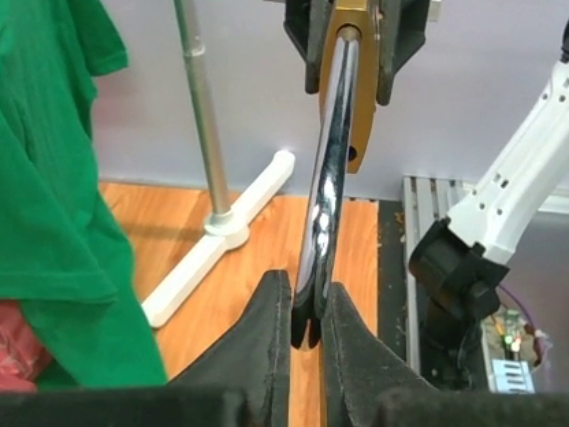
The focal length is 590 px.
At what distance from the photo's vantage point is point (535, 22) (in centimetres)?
73.1

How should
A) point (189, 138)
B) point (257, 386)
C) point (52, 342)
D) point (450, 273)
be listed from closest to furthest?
point (257, 386)
point (52, 342)
point (450, 273)
point (189, 138)

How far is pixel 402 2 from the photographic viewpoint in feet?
0.701

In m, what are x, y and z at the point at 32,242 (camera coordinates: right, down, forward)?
(-0.174, 0.020, 0.416)

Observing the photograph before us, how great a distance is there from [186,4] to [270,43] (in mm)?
210

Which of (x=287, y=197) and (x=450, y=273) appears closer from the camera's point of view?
(x=450, y=273)

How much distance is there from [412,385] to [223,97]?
31.99 inches

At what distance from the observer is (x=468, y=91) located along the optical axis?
0.803 m

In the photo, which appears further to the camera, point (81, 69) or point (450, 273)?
point (81, 69)

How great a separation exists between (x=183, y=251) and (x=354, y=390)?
713mm

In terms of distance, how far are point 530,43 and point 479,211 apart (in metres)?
0.323

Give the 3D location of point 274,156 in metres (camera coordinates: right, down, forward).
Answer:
(-0.015, -0.087, 0.915)

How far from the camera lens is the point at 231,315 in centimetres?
69.0

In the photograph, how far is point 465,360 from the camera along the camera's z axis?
2.072 feet

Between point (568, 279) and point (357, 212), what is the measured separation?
0.292 metres

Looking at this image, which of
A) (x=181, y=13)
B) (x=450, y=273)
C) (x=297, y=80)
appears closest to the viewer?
(x=450, y=273)

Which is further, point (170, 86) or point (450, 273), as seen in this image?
point (170, 86)

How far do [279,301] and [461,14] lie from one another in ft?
2.324

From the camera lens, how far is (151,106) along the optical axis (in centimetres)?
88.7

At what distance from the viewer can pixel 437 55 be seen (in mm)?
775

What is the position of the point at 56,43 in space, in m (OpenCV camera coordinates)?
(-0.261, -0.196, 0.690)

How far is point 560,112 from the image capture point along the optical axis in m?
0.511

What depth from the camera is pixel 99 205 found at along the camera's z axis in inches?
25.45
